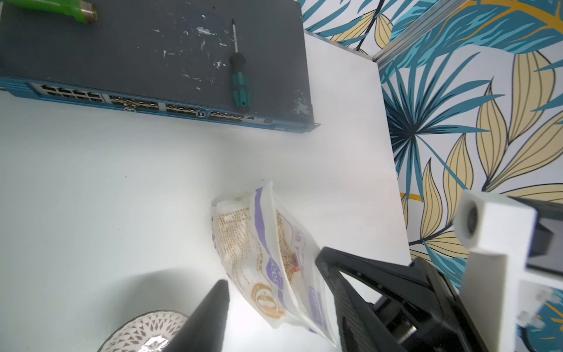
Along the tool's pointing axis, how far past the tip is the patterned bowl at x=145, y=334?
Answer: approx. 7.7 centimeters
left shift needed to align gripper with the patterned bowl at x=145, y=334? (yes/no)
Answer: yes
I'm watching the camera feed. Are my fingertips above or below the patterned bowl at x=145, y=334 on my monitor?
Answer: above
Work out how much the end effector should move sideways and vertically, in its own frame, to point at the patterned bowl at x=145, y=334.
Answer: left 17.4 centimeters, then down 19.6 centimeters
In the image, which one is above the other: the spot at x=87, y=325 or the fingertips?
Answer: the fingertips
